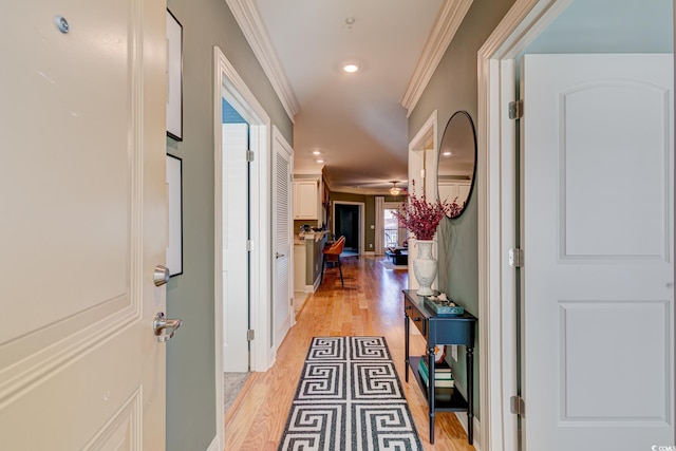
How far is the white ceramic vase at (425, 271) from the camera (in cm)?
200.8
